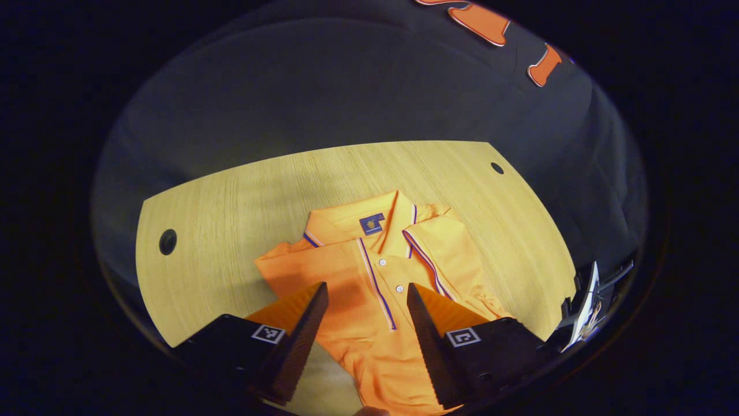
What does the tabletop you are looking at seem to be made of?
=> Light wood or wood laminate
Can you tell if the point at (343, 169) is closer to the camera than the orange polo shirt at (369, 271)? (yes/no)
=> No
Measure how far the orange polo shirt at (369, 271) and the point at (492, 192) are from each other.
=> Roughly 15.7 inches in a straight line.
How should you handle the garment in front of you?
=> Grip the fabric gently and lift it slowly so it doesn't snag or stretch.
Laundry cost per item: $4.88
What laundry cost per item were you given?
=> The laundry cost per item is $4.88.
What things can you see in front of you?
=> I can see an orange polo shirt on a wooden table, dark fabric behind it with orange shapes at the top, and my two gripper fingers.
